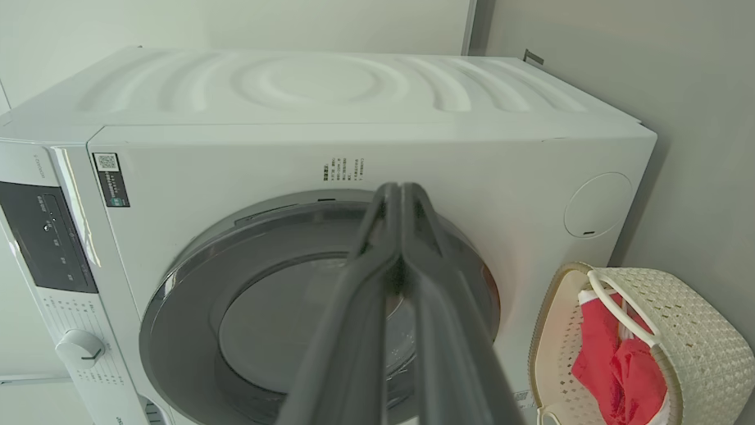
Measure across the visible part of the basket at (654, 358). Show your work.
Real span ≈ 27.7 cm
Edge pixels: (529, 358), (753, 358)
Span in the image = 753 - 529 = 224 px
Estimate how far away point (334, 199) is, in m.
0.446
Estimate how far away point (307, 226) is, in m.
0.445
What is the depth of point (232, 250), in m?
0.436
